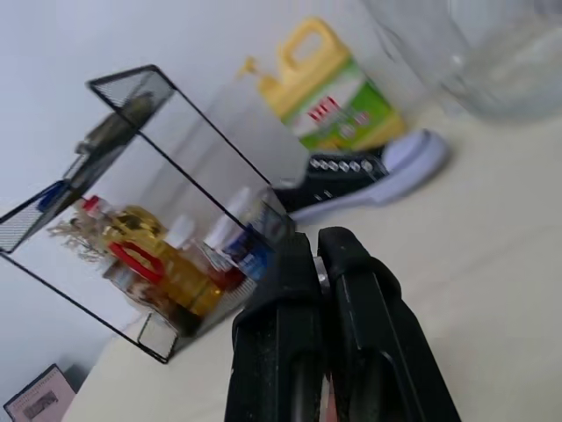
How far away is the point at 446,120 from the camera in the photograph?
477 mm

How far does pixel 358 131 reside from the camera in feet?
1.71

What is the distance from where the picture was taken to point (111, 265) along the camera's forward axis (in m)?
0.56

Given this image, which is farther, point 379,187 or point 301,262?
point 379,187

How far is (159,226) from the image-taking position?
585 mm

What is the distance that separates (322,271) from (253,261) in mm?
422

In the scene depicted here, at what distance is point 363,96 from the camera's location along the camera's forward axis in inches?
19.69

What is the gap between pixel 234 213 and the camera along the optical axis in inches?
21.93

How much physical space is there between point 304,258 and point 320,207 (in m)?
0.45

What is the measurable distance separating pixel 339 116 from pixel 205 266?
1.033 ft

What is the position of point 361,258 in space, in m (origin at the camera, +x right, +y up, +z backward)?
(0.017, -0.010, -0.073)

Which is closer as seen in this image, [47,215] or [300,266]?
[300,266]

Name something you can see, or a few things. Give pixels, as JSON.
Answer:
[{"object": "black wire rack", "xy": [167, 229]}]

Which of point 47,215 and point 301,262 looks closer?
point 301,262

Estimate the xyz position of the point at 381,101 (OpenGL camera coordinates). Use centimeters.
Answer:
(15.1, 16.0, -50.6)

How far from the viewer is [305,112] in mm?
519

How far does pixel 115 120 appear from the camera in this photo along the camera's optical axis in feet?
1.46

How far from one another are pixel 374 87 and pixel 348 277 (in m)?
0.49
